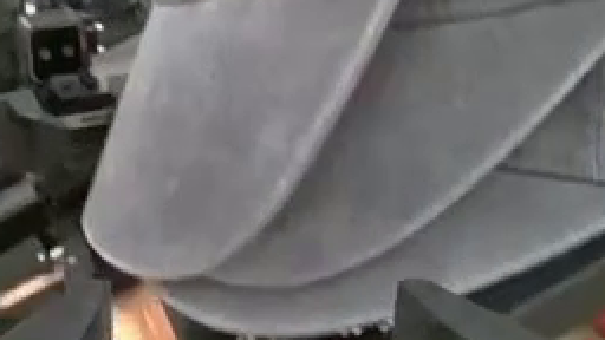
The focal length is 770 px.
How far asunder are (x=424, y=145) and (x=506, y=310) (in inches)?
1.70

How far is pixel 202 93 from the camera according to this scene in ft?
0.644

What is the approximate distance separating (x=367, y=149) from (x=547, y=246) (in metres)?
0.048

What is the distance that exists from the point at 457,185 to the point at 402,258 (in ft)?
0.075

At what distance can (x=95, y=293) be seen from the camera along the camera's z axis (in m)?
0.096

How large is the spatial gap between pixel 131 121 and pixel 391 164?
80 mm

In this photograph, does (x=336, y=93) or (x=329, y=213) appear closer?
(x=336, y=93)

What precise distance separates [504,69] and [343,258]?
60 mm

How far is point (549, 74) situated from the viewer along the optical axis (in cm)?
18.9

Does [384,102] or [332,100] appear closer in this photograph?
[332,100]

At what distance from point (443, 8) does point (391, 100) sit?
25 mm

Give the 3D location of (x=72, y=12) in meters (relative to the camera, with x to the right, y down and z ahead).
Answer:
(-0.183, -0.125, 0.589)

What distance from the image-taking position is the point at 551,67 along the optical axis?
0.189 m

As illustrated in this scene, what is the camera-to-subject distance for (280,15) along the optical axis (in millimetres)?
181

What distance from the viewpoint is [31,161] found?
54.7 cm

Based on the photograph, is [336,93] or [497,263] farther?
[497,263]

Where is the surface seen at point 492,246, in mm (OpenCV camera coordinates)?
(45, 19, 196)

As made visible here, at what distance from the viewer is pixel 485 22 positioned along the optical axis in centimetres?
19.4

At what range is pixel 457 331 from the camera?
3.49 inches

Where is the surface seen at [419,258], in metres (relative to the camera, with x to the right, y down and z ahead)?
(0.028, 0.022, 0.197)

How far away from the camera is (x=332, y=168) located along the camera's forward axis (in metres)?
0.202
